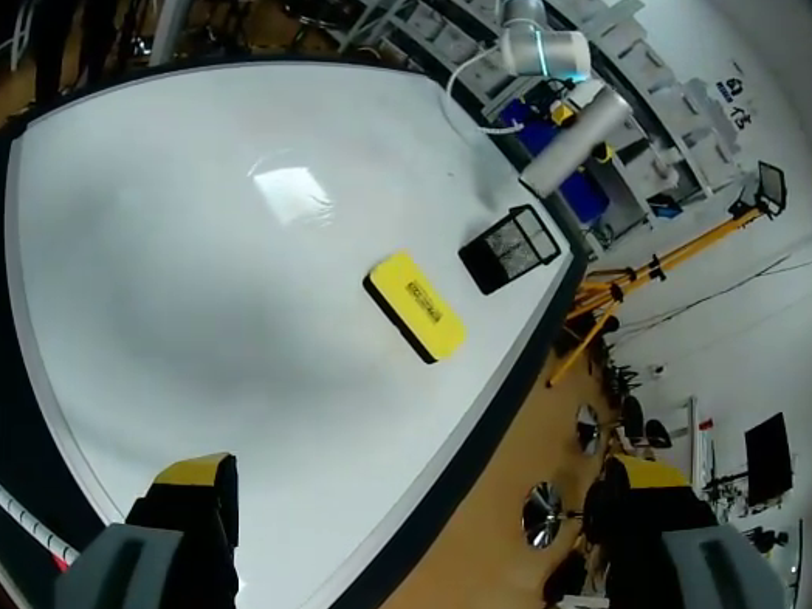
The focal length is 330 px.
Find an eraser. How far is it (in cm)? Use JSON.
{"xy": [419, 307], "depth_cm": 31.2}
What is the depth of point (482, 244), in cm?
40.3
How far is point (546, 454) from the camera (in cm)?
159.5
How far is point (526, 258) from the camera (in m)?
0.379
